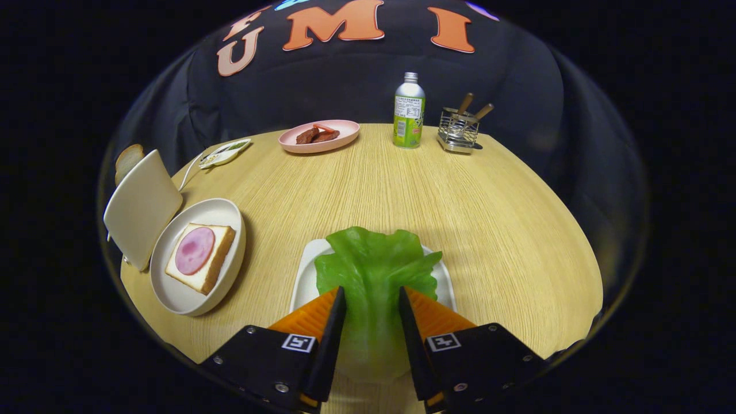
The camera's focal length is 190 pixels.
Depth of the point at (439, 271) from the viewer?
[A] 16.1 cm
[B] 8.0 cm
[A]
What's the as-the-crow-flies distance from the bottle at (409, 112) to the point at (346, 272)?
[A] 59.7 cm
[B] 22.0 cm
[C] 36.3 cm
[C]
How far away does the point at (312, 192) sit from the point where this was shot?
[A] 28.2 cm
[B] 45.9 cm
[A]
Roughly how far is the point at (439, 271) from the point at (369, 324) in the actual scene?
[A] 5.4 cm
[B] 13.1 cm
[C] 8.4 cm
[C]
